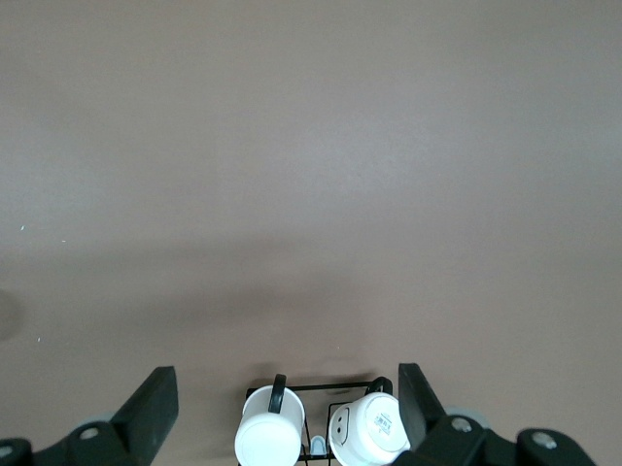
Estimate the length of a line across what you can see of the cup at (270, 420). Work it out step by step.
Actual size: about 8.8 cm
Edges: (241, 420), (303, 420)
Size in pixels = 303 - 241 = 62 px
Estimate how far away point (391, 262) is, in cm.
62.3
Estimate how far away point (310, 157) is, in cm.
60.2
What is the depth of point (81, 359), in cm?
63.2
